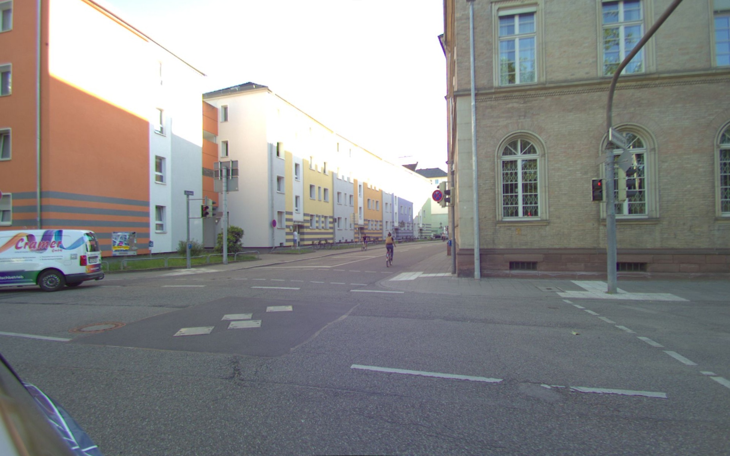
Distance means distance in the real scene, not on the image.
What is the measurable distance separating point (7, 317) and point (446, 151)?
22.3 m

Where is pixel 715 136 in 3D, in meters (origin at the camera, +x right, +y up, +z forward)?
(10.20, 2.52, 10.87)

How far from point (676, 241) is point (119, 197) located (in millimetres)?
22893

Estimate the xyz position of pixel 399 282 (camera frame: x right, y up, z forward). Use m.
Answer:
(1.31, -1.77, 12.39)

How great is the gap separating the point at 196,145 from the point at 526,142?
20.7 m

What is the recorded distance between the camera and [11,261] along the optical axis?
10.6m

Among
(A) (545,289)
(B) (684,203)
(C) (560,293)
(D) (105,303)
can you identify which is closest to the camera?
(D) (105,303)

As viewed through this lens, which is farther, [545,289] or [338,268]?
[338,268]

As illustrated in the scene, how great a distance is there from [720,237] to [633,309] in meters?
5.91

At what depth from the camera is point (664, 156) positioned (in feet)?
36.6

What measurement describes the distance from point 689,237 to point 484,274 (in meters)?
5.81

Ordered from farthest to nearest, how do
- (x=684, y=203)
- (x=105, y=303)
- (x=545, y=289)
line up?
1. (x=684, y=203)
2. (x=545, y=289)
3. (x=105, y=303)

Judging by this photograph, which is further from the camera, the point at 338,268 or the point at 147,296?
the point at 338,268

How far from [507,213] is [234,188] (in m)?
13.6

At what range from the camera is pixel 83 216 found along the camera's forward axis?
56.4 feet

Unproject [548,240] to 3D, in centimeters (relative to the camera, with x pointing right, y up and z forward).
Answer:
(588, -41, 1182)

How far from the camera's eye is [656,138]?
441 inches

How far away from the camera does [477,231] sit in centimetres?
1160

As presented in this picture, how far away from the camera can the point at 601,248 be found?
11500mm

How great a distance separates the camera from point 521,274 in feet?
39.0

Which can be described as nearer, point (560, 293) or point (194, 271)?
point (560, 293)

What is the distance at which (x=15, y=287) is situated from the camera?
10660mm

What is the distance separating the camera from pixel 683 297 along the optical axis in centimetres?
894
